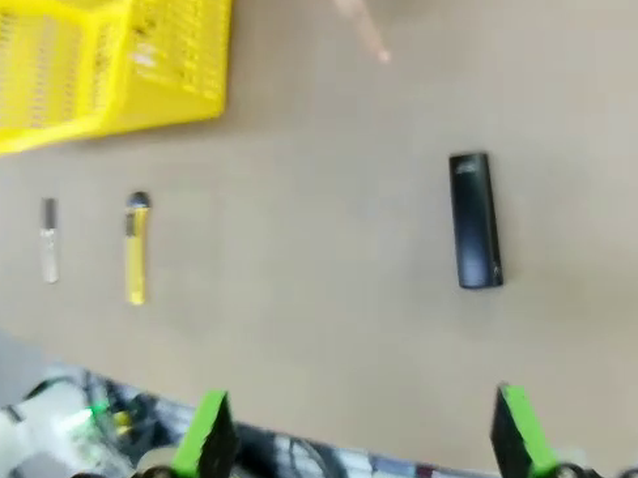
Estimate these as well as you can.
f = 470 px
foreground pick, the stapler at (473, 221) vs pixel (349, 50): stapler at (473, 221)
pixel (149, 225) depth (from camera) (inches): 22.8
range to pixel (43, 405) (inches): 32.9
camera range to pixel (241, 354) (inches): 20.8
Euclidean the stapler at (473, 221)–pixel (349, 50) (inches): 8.4
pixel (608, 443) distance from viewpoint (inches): 14.0
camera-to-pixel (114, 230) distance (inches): 24.2
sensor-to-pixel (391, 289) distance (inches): 17.4
